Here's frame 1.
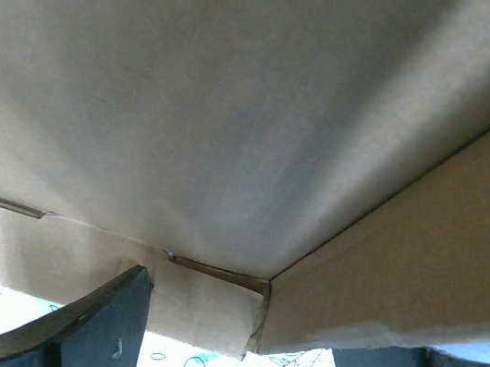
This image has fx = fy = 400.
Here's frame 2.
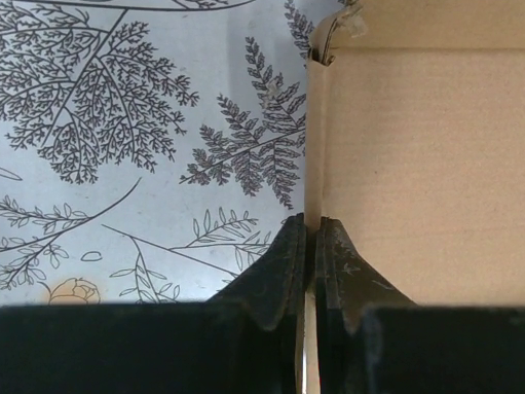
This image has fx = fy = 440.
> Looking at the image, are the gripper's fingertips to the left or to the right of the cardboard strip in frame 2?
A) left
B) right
A
